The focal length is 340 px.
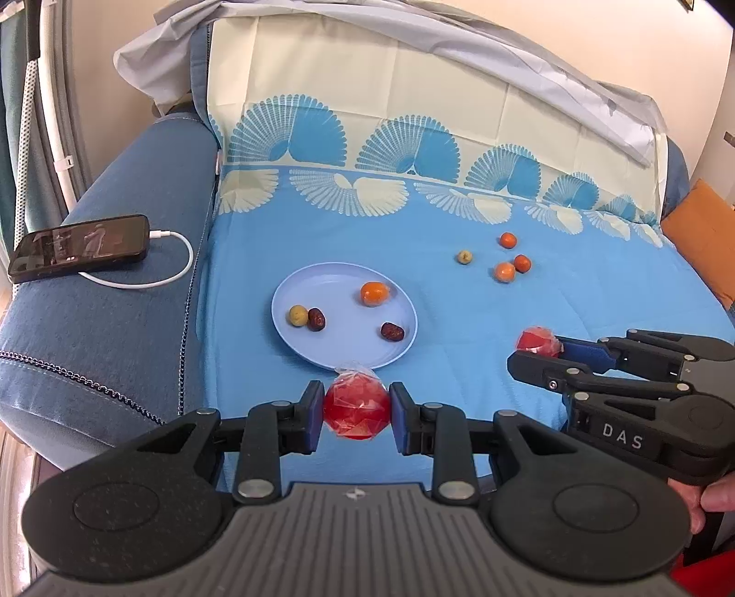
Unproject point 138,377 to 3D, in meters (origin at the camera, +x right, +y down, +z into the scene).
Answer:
(-0.182, 0.059, 0.237)

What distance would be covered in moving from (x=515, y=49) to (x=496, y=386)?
2.674 feet

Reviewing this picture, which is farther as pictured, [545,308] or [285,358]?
[545,308]

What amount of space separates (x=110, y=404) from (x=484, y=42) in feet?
3.091

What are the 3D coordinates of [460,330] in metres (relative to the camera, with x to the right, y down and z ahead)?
(0.155, 0.037, 0.503)

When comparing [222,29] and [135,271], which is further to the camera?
[222,29]

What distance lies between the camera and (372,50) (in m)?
0.593

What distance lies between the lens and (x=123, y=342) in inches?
9.32

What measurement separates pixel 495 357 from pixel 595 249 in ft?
2.004

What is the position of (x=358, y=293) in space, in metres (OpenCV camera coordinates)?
(-0.001, -0.020, 0.514)

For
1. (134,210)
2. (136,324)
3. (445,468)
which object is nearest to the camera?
(445,468)

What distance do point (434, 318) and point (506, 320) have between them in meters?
0.135

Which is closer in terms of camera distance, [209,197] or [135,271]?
[135,271]

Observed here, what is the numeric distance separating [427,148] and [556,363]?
0.732 m

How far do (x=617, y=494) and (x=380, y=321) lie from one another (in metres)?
0.437

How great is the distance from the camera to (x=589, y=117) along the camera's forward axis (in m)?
0.752

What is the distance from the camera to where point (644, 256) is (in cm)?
84.8

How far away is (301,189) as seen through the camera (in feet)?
2.305

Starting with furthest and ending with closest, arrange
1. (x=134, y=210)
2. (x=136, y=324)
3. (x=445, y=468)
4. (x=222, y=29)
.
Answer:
(x=222, y=29), (x=134, y=210), (x=136, y=324), (x=445, y=468)

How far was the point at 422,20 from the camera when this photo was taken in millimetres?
548

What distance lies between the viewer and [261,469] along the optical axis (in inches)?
2.64

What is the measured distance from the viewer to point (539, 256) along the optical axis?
2.285 ft

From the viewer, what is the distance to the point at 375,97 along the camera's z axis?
2.174 ft
